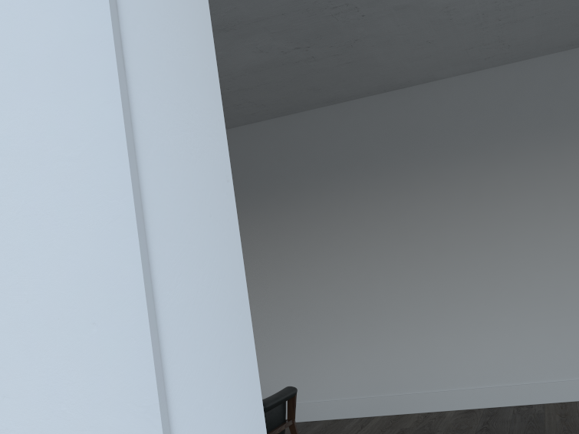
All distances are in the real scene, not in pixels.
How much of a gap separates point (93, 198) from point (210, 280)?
0.43 meters

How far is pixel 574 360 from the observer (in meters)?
6.15

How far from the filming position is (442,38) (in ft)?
18.2

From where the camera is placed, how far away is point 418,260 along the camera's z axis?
22.0 ft

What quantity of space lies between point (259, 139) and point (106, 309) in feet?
19.7

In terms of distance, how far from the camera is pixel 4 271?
1.57 m

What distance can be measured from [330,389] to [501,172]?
2763 millimetres

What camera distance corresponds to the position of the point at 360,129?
6.99 meters

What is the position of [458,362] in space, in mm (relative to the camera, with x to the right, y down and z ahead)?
(1640, 1412, 6521)

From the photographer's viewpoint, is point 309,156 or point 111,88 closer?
point 111,88

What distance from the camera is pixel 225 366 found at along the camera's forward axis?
1.21m

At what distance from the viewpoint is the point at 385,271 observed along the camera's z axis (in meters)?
6.82

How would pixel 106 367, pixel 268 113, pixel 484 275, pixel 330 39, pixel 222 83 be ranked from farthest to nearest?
pixel 268 113 > pixel 484 275 > pixel 222 83 > pixel 330 39 > pixel 106 367

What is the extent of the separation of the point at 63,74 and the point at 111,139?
0.65ft

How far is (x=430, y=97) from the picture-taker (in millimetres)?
6760

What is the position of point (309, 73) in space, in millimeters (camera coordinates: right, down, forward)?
(176, -1251, 6001)

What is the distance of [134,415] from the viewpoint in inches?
56.4

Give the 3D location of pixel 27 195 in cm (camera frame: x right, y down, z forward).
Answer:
(-59, -5, 156)

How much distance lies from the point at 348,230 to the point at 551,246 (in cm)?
198

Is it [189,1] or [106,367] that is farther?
[106,367]

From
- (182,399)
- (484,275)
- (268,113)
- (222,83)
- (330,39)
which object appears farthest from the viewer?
(268,113)

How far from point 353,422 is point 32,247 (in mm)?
5559

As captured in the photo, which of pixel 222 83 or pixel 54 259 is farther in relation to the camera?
pixel 222 83
